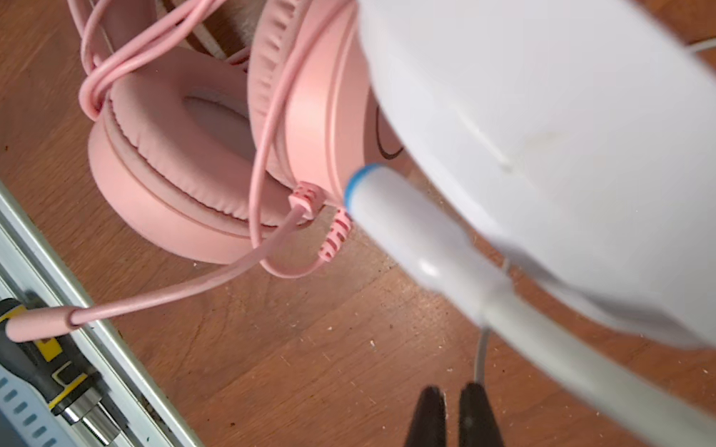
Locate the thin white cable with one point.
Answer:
(480, 356)

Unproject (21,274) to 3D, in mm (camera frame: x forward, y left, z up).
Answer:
(400, 229, -28)

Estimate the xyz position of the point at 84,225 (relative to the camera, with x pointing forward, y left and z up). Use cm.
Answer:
(36.5, 17.6, 0.3)

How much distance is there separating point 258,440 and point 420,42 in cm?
36.3

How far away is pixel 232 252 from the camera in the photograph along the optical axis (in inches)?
8.72

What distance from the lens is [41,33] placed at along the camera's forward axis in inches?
12.77

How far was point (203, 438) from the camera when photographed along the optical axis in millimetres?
394

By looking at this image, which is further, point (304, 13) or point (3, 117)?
point (3, 117)

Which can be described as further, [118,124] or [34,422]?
[34,422]

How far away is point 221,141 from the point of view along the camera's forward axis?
0.207 metres

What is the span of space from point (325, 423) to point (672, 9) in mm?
312

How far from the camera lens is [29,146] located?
14.10 inches

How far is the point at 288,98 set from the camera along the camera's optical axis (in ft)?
0.549

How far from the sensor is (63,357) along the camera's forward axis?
40.0 centimetres

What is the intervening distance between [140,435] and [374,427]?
0.181 metres

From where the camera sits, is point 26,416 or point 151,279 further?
point 26,416

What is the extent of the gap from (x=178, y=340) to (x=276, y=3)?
0.262 meters

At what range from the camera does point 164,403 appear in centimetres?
39.6
